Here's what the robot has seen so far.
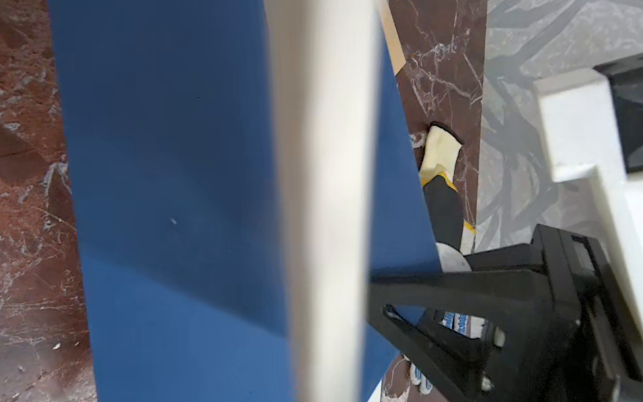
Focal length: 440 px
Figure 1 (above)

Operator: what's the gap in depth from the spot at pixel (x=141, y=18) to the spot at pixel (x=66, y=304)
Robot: 7.4 cm.
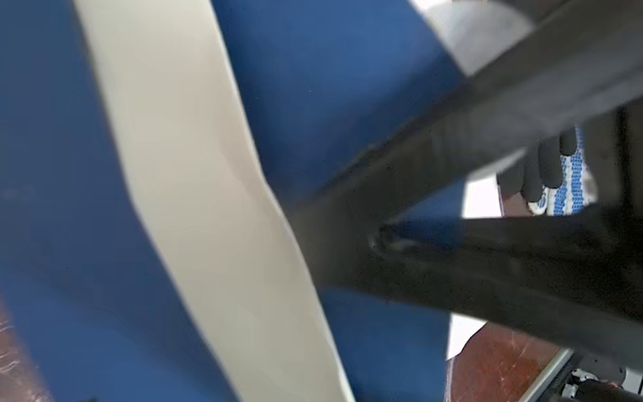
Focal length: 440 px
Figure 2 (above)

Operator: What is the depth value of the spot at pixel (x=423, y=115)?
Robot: 7.2 cm.
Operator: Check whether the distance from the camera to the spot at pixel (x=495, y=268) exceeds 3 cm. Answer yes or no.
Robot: Yes.
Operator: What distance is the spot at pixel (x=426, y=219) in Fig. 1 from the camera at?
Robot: 18.8 cm.
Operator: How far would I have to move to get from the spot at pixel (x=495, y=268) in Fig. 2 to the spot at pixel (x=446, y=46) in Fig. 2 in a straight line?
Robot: 3.7 cm.
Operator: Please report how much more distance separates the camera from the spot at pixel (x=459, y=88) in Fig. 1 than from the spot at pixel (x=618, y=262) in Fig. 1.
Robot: 45.7 cm.
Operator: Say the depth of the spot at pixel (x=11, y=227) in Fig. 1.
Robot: 22.5 cm.
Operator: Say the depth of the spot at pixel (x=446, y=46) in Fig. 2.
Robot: 6.9 cm.
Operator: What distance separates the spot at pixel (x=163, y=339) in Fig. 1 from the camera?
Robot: 18.5 cm.
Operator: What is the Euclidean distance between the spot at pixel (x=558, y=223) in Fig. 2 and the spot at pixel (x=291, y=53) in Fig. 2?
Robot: 6.4 cm.
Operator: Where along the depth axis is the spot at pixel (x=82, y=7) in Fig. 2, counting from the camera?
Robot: 7.8 cm.
